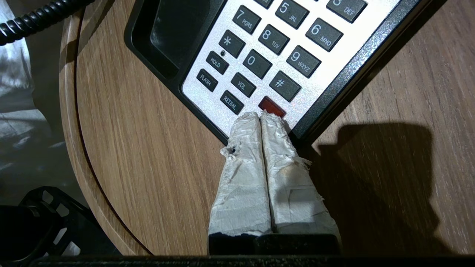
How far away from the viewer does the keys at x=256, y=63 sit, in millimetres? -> Roughly 138 millimetres
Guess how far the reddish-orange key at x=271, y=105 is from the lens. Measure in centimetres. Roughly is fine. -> Roughly 14 centimetres
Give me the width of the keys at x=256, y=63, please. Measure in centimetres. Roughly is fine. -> Roughly 1 centimetre
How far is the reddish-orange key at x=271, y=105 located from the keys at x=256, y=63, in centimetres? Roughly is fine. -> Roughly 3 centimetres
